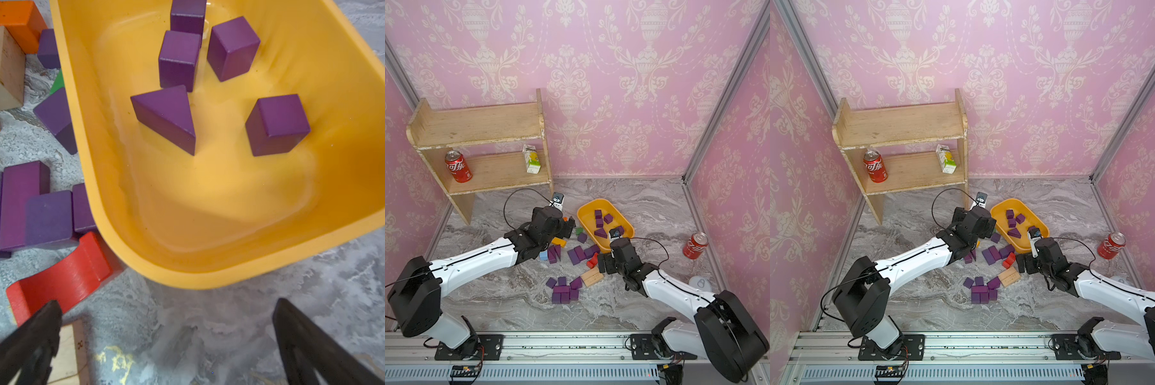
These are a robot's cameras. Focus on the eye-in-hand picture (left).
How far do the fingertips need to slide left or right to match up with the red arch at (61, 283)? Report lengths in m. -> Left by 0.067 m.
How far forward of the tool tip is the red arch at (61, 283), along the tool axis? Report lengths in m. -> About 0.037 m.
